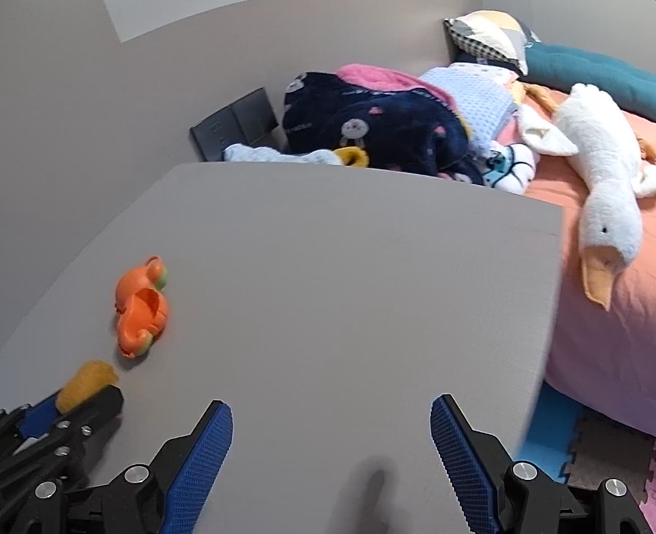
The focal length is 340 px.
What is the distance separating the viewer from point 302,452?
0.139 m

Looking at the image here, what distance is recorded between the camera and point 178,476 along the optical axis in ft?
0.222

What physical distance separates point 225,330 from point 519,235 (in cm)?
20.3

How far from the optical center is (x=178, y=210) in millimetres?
352

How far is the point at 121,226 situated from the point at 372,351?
0.363 metres

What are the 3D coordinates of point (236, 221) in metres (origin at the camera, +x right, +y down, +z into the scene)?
(-0.080, -0.042, 0.295)

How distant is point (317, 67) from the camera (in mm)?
664

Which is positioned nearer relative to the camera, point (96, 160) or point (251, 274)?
point (251, 274)

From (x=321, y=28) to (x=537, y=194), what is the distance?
602mm

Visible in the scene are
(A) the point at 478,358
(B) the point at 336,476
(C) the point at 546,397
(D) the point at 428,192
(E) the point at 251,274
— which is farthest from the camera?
(C) the point at 546,397

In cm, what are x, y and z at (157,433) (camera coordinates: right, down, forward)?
(-9.8, 9.1, 16.1)

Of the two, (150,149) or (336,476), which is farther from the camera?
(150,149)

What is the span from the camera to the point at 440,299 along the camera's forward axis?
185mm

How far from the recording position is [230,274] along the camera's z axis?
0.244m

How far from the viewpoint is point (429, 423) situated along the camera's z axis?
13.7cm

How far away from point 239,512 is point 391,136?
45.0cm

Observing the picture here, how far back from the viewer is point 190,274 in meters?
0.257

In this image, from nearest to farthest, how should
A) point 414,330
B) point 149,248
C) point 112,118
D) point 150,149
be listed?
point 414,330, point 149,248, point 112,118, point 150,149

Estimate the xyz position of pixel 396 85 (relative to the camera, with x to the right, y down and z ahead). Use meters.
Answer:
(0.115, -0.318, 0.527)

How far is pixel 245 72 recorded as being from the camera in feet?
1.706

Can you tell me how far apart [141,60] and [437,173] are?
44.8 centimetres

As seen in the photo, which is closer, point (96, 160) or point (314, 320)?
point (314, 320)

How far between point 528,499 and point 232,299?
205 millimetres
